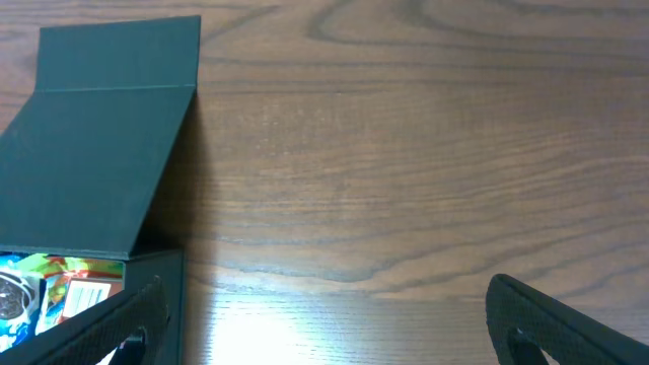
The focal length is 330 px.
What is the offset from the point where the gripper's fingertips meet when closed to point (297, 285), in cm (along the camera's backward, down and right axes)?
(-21.3, 6.3, -2.2)

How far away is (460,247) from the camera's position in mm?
286

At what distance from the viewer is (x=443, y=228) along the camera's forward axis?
0.290 m

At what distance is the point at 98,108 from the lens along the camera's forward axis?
343 millimetres

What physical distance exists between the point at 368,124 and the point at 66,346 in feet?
0.907

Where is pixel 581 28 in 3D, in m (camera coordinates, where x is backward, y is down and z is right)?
(-0.284, -0.132, 0.226)

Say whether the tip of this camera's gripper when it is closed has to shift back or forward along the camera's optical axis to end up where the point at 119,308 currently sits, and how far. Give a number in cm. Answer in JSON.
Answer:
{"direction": "back", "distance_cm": 1.8}

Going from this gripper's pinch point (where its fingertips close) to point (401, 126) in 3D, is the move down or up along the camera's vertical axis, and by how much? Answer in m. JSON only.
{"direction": "up", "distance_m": 0.085}

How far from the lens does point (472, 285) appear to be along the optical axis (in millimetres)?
282

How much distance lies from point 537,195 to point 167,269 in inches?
13.21

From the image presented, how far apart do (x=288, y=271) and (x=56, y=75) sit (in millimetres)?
346

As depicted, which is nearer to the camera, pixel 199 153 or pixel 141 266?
pixel 141 266

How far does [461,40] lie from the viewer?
0.984 feet

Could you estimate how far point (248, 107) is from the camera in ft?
1.081

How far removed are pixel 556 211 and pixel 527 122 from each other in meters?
0.080

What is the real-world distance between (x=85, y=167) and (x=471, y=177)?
352 millimetres

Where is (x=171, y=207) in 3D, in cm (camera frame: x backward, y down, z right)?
(-33.5, 2.7, -15.3)

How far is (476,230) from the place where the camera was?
285 millimetres

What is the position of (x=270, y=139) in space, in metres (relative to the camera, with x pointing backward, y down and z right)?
(-0.323, -0.041, -0.050)

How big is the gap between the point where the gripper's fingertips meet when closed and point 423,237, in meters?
0.218

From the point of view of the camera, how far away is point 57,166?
310 millimetres

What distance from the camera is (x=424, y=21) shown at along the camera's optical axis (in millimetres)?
307

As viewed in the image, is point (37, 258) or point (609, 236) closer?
point (609, 236)

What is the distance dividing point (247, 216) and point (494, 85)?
0.845 feet

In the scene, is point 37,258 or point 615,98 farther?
point 37,258
